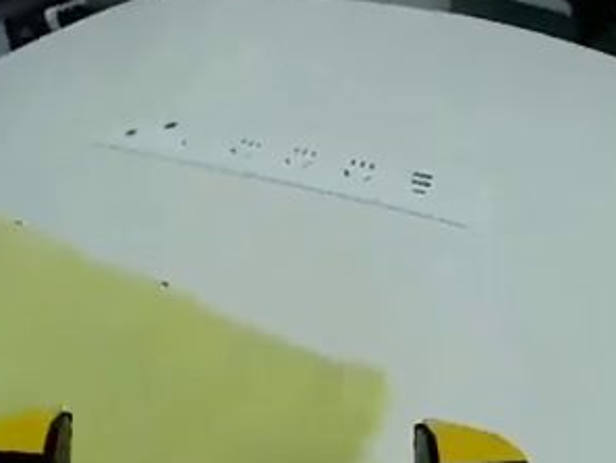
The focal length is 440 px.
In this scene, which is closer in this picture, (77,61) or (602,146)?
(602,146)

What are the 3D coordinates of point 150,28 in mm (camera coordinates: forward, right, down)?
(627, -247, -335)

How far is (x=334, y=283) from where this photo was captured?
0.216 m

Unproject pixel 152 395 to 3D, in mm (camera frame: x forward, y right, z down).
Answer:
(157, -59, 66)

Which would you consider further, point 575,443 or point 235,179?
point 235,179

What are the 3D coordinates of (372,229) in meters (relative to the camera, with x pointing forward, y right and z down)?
(0.248, 0.037, -0.001)

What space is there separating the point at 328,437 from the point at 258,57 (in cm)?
43.5

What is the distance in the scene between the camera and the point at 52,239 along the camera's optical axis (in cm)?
23.2

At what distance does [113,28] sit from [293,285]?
2.217ft

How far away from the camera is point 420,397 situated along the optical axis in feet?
0.550

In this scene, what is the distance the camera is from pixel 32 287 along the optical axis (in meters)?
0.196

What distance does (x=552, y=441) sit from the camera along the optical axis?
0.487ft

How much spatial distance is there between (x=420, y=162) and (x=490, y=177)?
5.3 centimetres

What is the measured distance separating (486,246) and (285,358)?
0.135 meters

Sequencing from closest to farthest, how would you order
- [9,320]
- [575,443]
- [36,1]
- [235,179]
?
[575,443] → [9,320] → [235,179] → [36,1]

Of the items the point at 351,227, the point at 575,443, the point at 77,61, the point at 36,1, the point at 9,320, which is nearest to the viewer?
the point at 575,443

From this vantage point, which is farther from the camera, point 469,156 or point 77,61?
point 77,61

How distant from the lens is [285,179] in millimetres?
284

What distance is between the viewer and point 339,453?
14.7cm

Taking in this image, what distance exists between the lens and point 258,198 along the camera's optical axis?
267mm

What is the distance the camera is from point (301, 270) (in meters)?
0.221

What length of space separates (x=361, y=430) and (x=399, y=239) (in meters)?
0.115

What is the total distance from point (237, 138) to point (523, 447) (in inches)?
10.92
